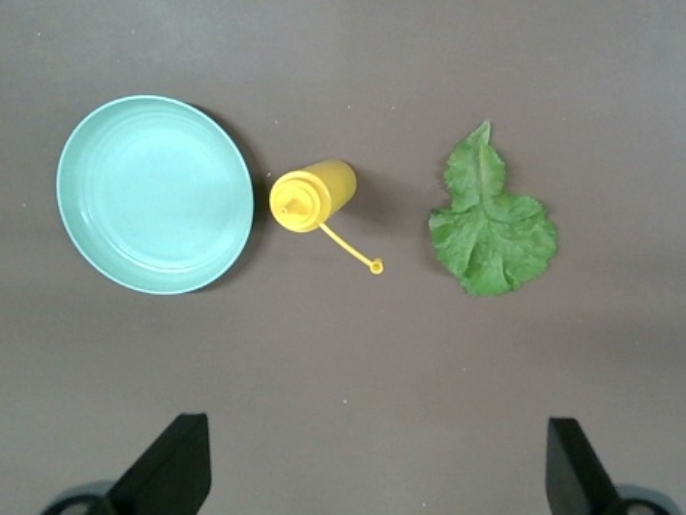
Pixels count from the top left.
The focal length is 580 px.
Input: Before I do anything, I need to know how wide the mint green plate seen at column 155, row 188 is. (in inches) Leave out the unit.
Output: 8
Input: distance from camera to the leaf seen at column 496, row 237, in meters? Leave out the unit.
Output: 0.57
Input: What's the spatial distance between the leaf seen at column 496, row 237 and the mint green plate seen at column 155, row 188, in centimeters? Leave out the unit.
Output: 35
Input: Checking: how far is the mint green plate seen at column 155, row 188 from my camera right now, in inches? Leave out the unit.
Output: 23
